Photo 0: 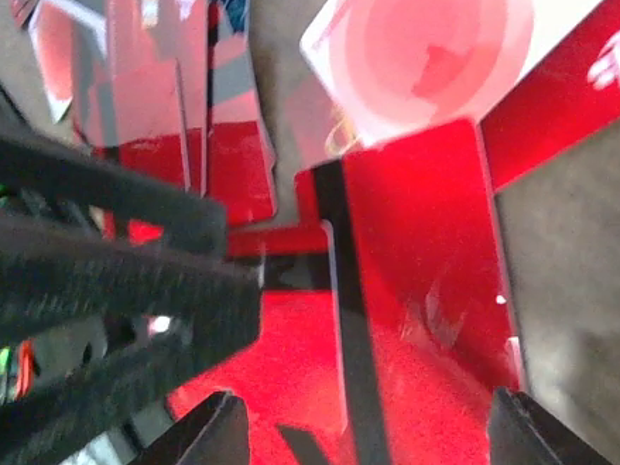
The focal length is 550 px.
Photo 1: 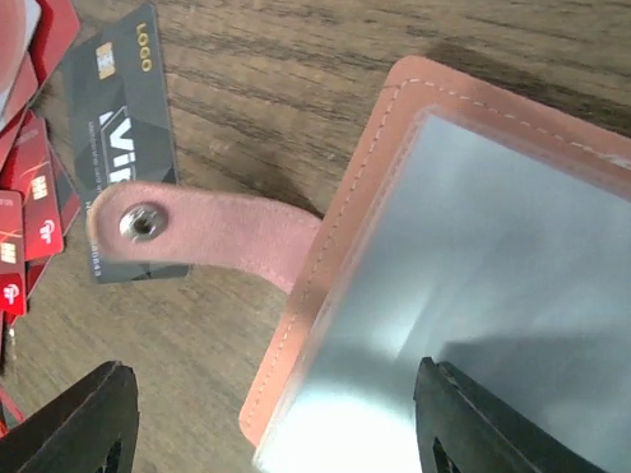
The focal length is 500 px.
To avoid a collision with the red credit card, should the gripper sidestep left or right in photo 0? left
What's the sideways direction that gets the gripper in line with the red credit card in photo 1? left
